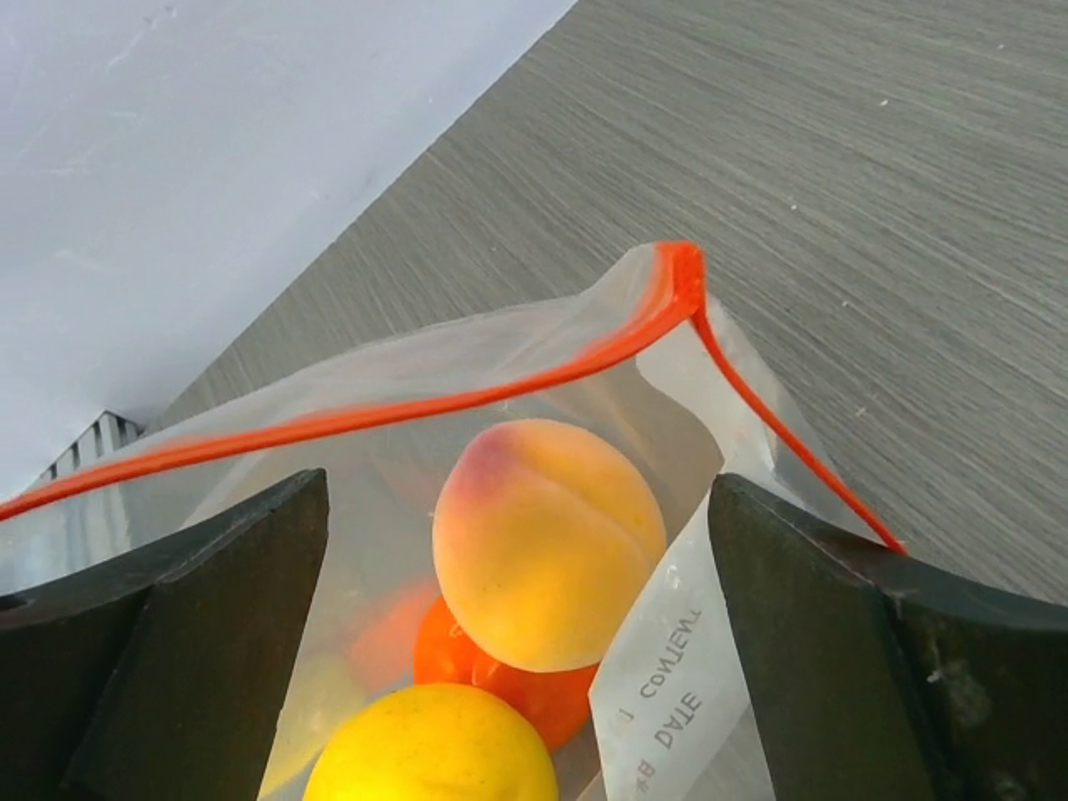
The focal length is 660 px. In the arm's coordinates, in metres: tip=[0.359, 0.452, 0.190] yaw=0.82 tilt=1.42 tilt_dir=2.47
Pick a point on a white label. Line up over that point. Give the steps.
White label: at (670, 700)
Going straight down, the gripper lands at: (696, 628)
Offset right in the picture ≈ 0.020 m, after correcting for the viewing angle (in raw pixels, the point is left of the landing spot)
Offset up in the picture ≈ -0.042 m
Picture right, in the arm's axes = (cos(yaw), sin(yaw)) = (cos(0.82), sin(0.82)) = (0.682, 0.731)
Picture up, in the arm's axes = (-sin(yaw), cos(yaw)) = (-0.731, 0.682)
Move = offset right * picture right + offset up * picture up = 0.020 * (0.682, 0.731) + (-0.042) * (-0.731, 0.682) = (0.044, -0.014) m
Goal = tip + move = (0.359, 0.452) + (0.044, -0.014) = (0.403, 0.438) m
Length of the move = sqrt(0.044^2 + (-0.014)^2) = 0.046 m
Lined up already (within 0.02 m)? 0.046 >= 0.02, so no
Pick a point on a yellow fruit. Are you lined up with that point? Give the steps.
Yellow fruit: at (428, 741)
Going straight down, the gripper lands at: (696, 628)
Offset right in the picture ≈ -0.064 m
Offset up in the picture ≈ -0.047 m
Picture right, in the arm's axes = (cos(yaw), sin(yaw)) = (cos(0.82), sin(0.82)) = (0.682, 0.731)
Picture up, in the arm's axes = (-sin(yaw), cos(yaw)) = (-0.731, 0.682)
Move = offset right * picture right + offset up * picture up = -0.064 * (0.682, 0.731) + (-0.047) * (-0.731, 0.682) = (-0.009, -0.079) m
Goal = tip + move = (0.359, 0.452) + (-0.009, -0.079) = (0.350, 0.373) m
Length of the move = sqrt((-0.009)^2 + (-0.079)^2) = 0.080 m
Lined up (within 0.02 m)? 0.080 >= 0.02, so no
